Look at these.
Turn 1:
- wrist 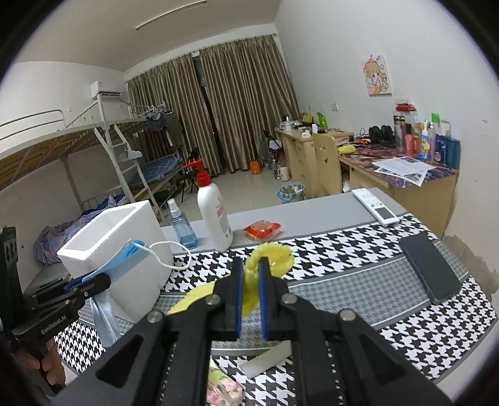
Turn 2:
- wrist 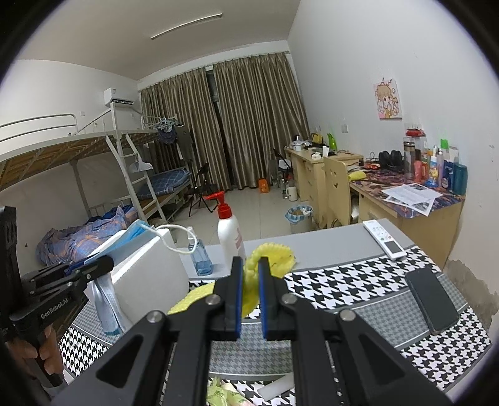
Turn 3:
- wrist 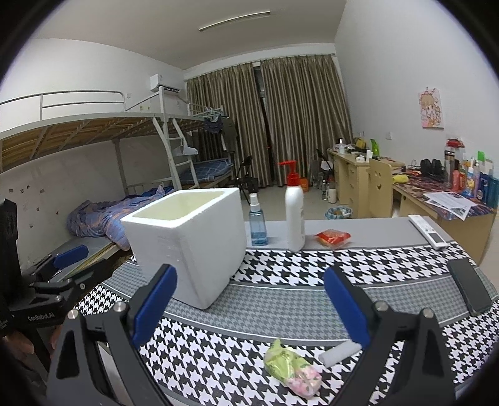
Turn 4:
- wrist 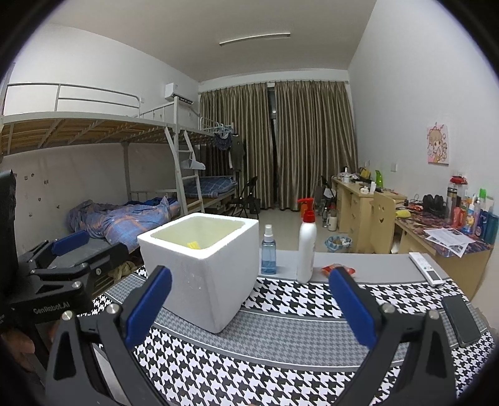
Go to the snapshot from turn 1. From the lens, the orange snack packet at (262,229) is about 410 millimetres away.
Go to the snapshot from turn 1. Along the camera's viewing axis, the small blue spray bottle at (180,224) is 419 millimetres out.
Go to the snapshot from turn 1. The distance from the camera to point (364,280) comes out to 255 millimetres.
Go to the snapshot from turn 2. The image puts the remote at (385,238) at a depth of 397 millimetres.
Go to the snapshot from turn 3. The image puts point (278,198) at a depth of 3246 millimetres.
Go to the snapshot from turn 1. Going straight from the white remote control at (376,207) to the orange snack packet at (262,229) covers 279 millimetres.
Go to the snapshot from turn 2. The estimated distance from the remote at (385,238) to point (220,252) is 458 millimetres.
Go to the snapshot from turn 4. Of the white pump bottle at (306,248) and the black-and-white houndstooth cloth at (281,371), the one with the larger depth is the white pump bottle.
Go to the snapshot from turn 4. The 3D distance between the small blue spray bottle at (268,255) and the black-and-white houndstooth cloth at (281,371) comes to 288 millimetres.
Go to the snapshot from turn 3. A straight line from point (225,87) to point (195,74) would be 901 millimetres long.
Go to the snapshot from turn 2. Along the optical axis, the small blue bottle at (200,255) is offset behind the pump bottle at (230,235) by 65 millimetres.
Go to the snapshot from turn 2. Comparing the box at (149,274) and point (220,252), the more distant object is point (220,252).
